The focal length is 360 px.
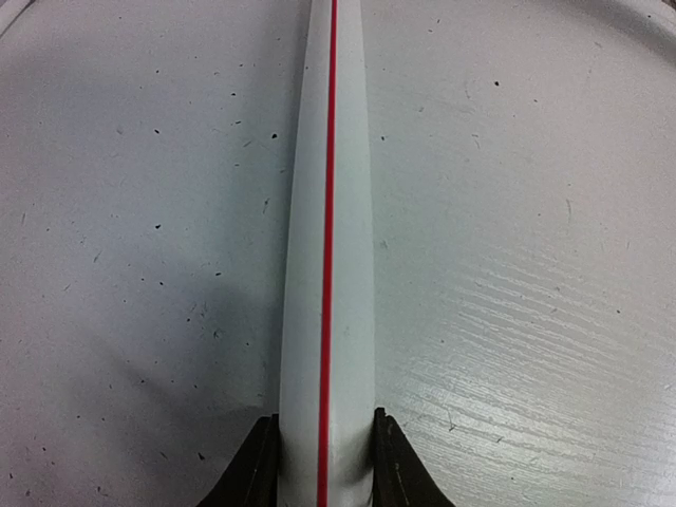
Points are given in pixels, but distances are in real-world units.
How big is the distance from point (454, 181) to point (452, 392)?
0.075m

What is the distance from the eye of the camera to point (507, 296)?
109 mm

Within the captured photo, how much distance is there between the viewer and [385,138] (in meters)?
0.136

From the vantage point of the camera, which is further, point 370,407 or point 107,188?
point 107,188

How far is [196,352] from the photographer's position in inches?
4.22

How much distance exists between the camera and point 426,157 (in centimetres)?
13.1

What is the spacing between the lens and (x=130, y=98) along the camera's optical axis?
0.157 m

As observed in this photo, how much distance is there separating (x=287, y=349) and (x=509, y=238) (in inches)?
3.32

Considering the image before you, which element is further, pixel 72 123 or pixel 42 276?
pixel 72 123

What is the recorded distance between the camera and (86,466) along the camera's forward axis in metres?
0.092

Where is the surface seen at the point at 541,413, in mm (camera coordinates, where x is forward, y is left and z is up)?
(94, -68, -54)

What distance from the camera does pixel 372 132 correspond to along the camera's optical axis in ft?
0.451

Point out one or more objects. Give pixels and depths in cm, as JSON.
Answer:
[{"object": "red-striped pipe", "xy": [327, 211], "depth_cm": 11.4}]

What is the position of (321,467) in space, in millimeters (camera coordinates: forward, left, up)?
(80, 2, -56)

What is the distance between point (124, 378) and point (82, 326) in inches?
1.11

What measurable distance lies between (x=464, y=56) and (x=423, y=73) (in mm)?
29

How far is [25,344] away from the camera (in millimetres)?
110

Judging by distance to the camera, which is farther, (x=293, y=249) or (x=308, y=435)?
(x=293, y=249)
